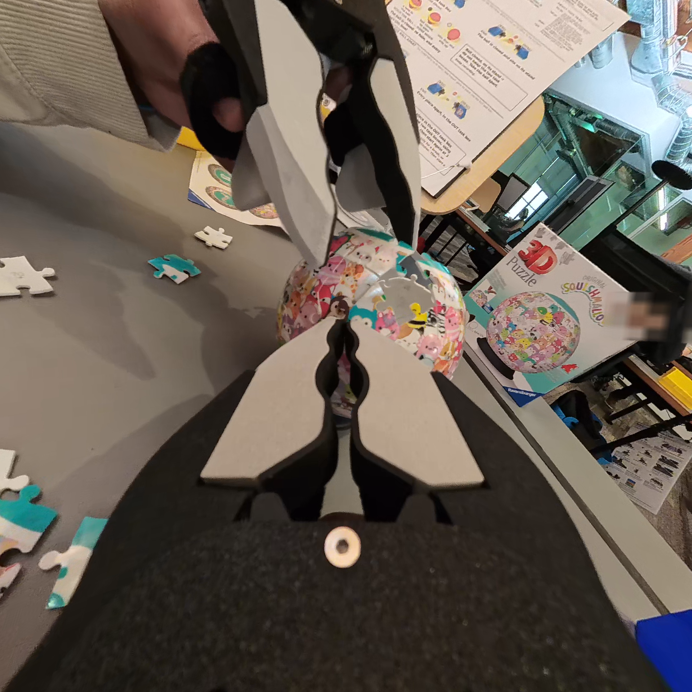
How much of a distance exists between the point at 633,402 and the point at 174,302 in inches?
216.13

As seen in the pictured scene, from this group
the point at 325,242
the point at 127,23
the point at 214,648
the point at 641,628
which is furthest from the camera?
the point at 641,628

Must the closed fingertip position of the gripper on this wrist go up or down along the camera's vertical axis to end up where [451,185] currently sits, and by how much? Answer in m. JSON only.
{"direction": "up", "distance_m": 0.238}

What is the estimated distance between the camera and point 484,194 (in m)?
2.530

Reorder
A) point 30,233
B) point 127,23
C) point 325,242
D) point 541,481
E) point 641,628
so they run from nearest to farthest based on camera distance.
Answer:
point 541,481 → point 325,242 → point 127,23 → point 30,233 → point 641,628

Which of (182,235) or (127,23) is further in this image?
(182,235)

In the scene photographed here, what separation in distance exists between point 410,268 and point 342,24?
0.358ft

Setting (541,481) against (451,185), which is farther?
(451,185)

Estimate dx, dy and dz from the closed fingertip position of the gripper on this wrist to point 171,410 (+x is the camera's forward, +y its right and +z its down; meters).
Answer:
(0.023, -0.100, 0.047)

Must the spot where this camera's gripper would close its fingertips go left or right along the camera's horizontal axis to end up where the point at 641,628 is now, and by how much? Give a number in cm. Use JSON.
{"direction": "right", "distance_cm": 25.8}

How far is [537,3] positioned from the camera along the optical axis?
0.454 metres

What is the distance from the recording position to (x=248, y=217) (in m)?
0.364

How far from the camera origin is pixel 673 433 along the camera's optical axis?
163.4 centimetres

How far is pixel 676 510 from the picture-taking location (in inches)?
98.23

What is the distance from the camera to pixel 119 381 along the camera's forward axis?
16.2cm

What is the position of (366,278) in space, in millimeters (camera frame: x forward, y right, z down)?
(150, 11, -35)

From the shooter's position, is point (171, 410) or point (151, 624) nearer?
point (151, 624)

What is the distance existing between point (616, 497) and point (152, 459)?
590 millimetres

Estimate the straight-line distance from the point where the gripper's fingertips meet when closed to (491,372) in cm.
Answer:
40.4

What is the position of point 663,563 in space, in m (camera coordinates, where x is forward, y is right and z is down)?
(0.362, 0.396, 0.272)

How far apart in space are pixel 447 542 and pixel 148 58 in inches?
9.30

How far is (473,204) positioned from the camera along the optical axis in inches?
103.74

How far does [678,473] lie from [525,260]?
2.034 metres

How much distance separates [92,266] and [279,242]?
0.203m

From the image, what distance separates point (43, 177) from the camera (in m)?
0.227

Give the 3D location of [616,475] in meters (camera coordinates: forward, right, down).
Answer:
(1.741, 1.620, 0.777)

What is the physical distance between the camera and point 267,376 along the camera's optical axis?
92 mm
